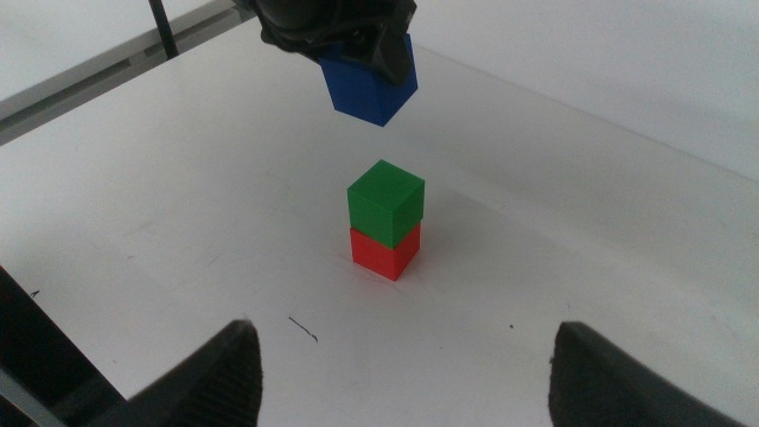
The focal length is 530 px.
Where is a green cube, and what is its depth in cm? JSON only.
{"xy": [386, 195], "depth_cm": 46.0}
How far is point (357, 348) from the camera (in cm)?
46.9
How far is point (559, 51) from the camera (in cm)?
68.6
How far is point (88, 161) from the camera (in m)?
0.65
